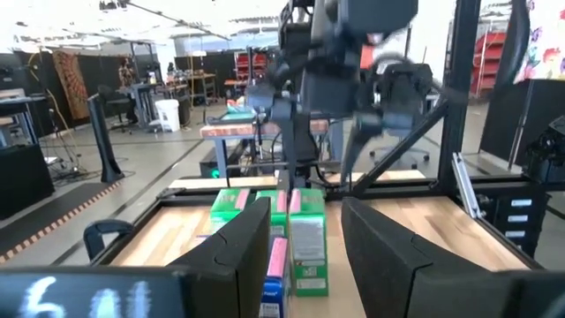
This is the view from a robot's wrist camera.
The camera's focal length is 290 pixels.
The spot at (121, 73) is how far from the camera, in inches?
198.1 in
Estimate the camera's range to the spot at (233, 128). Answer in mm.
1787 mm
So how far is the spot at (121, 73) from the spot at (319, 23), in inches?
226.4 in
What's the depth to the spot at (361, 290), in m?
0.087 m
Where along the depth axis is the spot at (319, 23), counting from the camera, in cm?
28.8 cm
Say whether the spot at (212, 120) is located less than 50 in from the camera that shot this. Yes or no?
No
